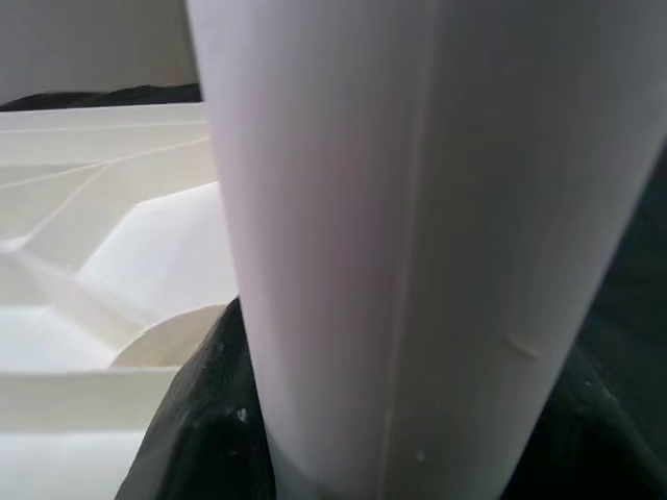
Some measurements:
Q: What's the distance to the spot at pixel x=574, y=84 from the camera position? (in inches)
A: about 1.7 in
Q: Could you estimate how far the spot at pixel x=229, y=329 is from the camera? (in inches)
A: about 2.7 in
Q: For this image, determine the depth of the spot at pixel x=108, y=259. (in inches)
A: about 9.5 in
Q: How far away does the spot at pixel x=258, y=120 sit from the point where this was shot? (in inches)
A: about 2.0 in
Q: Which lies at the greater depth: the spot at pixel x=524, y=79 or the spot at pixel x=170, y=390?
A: the spot at pixel x=170, y=390
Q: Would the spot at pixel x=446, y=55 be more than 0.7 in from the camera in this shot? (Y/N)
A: Y
